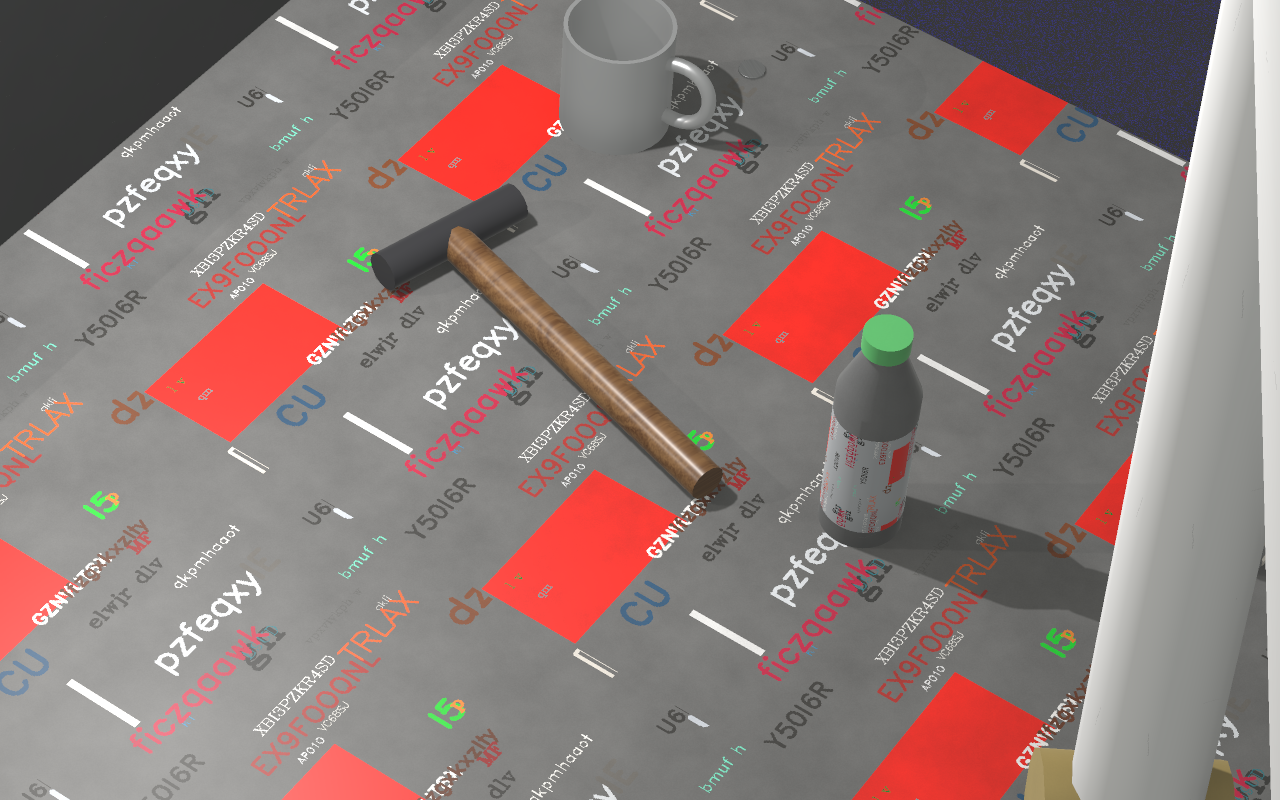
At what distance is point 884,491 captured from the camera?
2.153 meters

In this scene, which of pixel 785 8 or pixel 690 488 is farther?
pixel 785 8

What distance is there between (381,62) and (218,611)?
0.496 m

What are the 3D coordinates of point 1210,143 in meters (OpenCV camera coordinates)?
(0.248, -0.112, 1.535)

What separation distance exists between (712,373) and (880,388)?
212 millimetres

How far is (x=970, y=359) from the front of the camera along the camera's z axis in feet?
7.555

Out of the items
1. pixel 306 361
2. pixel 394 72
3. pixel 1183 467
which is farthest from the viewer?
pixel 394 72

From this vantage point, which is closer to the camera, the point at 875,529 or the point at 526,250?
the point at 875,529

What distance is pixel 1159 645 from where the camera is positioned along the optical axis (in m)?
1.701

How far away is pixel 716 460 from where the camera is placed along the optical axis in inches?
87.91

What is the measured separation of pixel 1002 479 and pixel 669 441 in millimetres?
214

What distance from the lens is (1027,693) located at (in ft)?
6.964

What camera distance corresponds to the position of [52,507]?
7.146 feet

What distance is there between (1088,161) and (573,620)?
1.786ft

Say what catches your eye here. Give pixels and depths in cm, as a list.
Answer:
- hammer (543, 326): 227.0 cm

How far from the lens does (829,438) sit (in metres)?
2.150

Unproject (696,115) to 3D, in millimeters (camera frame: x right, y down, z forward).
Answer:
(38, -193, 2392)

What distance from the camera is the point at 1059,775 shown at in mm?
1804
